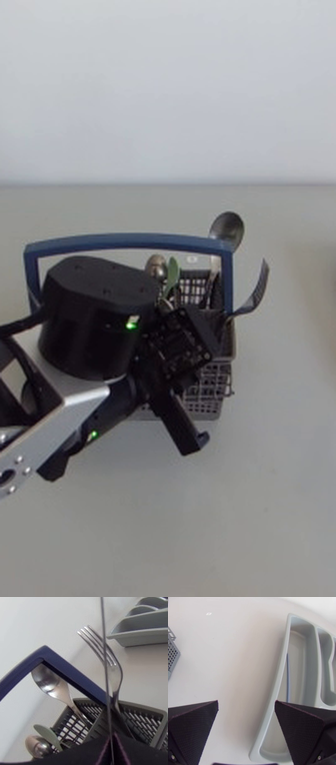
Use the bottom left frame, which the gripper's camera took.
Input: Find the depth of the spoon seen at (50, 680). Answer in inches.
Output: About 9.5 in
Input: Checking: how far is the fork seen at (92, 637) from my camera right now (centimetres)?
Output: About 16.7 cm
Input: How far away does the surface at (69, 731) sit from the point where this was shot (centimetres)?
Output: About 22.9 cm
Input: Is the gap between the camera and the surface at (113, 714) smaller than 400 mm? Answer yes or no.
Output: Yes
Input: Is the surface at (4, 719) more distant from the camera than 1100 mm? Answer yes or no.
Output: No
